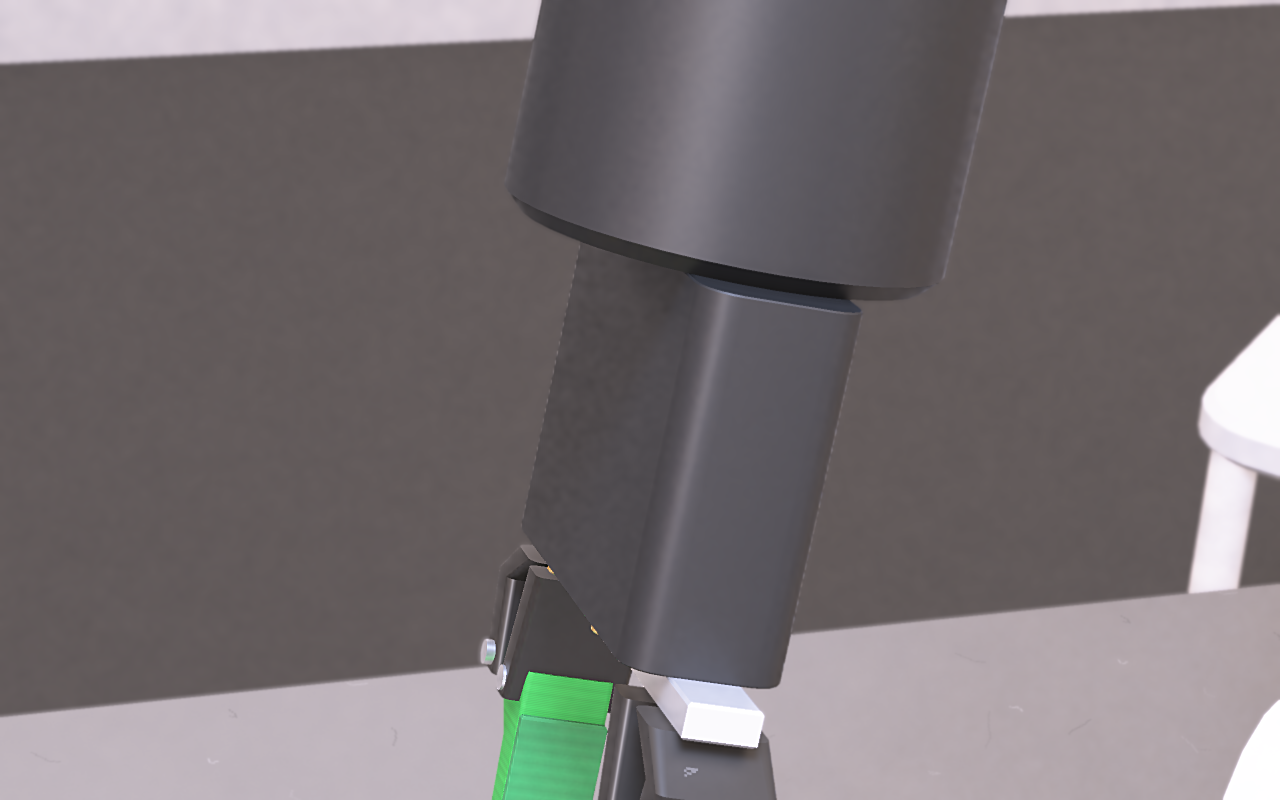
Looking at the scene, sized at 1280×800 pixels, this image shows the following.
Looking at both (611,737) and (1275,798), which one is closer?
(611,737)

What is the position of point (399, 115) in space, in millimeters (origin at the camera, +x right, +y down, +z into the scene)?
(-224, -265, 3669)

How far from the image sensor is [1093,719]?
1324 millimetres

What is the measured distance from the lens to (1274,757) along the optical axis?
3.486ft

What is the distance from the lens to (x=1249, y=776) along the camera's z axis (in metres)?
1.063

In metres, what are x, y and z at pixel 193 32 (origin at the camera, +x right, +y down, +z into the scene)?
(-0.424, -0.349, 3.746)

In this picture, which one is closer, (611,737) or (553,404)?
(611,737)

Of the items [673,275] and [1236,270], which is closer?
[673,275]

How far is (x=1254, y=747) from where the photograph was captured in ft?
3.497

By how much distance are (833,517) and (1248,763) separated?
2.013 m

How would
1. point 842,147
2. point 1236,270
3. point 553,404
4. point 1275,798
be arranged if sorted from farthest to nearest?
point 1236,270 > point 1275,798 > point 553,404 > point 842,147

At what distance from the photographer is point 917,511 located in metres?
3.094

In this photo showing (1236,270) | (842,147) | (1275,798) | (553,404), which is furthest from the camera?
(1236,270)

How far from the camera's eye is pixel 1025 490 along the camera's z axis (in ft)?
10.287

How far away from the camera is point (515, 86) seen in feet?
12.285

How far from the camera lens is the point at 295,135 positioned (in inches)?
142.32

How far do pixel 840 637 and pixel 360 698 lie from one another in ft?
0.562

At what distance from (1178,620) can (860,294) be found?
791mm

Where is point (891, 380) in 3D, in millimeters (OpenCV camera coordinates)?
(209, -16, 3282)

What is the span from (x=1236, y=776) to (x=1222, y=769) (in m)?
0.242

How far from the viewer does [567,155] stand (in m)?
0.613

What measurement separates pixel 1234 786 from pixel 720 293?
1.654 feet
